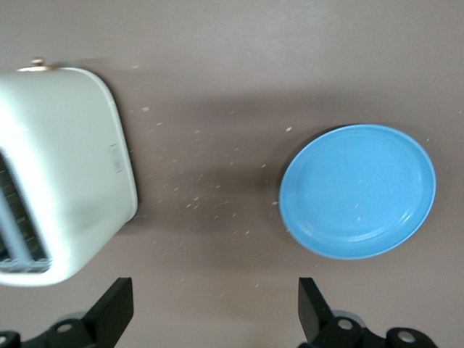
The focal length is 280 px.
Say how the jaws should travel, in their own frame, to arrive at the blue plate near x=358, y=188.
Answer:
You'd move 18.2 cm to the right, 2.7 cm up and 22.8 cm forward.
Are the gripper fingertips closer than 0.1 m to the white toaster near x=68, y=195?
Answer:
no
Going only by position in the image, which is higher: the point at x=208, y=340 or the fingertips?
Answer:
The fingertips are higher in the image.
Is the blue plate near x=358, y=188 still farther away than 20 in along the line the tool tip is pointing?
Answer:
no
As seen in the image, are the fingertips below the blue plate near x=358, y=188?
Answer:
Yes.
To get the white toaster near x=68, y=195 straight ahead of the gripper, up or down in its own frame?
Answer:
You'd move up.
